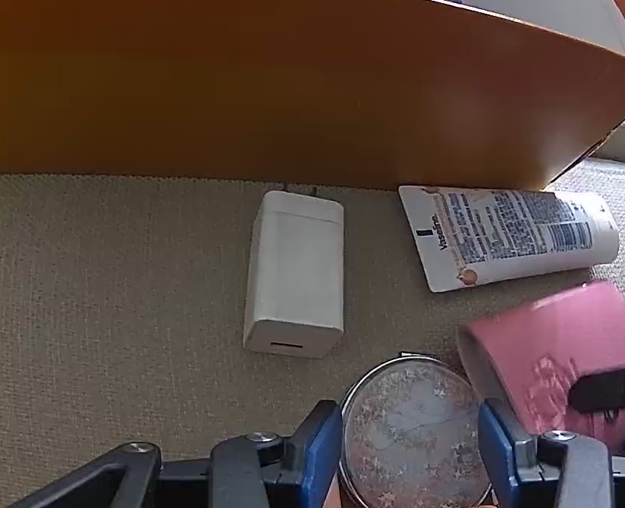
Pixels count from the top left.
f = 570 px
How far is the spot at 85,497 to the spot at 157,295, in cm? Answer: 14.2cm
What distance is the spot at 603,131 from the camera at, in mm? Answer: 223mm
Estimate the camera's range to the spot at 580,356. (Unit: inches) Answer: 8.0in
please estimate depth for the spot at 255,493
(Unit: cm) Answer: 8.4cm
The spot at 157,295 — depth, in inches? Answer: 8.7in
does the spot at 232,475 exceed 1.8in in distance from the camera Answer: yes
